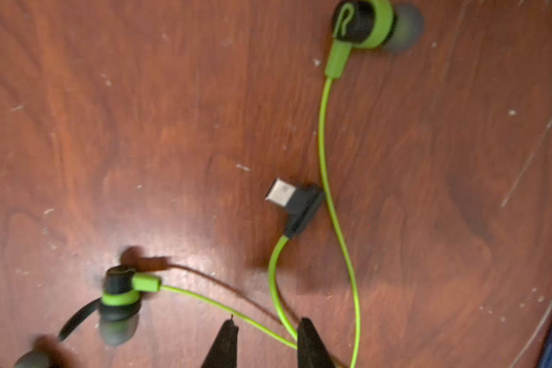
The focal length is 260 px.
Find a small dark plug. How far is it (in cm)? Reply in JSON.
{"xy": [301, 201], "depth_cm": 8.9}
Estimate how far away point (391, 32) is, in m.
0.073
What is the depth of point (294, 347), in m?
0.114
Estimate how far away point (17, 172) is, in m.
0.094
